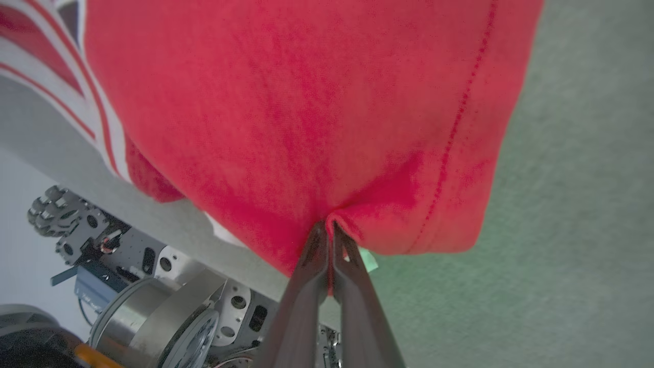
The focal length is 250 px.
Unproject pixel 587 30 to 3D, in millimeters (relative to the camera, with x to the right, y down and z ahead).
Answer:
(89, -52, 81)

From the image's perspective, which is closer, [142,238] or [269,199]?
[269,199]

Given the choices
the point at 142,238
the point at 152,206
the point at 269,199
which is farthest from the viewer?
the point at 142,238

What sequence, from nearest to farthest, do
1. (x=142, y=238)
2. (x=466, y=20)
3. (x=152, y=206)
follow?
(x=466, y=20) → (x=152, y=206) → (x=142, y=238)

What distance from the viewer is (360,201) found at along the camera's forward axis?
0.346 feet

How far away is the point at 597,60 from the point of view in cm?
8.4

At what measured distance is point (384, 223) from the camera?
0.099 m

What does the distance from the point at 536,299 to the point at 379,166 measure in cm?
10.1

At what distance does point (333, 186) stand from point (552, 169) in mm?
87

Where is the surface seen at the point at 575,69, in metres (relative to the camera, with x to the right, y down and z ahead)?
(0.087, -0.041, 0.086)

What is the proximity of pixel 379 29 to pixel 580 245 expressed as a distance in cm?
12.0

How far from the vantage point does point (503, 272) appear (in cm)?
11.8

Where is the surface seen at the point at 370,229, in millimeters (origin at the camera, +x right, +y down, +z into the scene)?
(17, 18, 99)

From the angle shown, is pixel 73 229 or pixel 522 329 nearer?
pixel 522 329

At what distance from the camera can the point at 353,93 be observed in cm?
9.4

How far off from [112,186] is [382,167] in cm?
17.5

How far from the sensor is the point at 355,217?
100 mm

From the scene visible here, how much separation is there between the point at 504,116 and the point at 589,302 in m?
0.100

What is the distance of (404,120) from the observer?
9.6 centimetres

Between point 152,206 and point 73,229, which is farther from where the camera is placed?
point 73,229

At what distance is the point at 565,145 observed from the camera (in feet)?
0.310

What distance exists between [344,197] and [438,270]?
6.3 cm

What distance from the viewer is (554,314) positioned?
118 millimetres
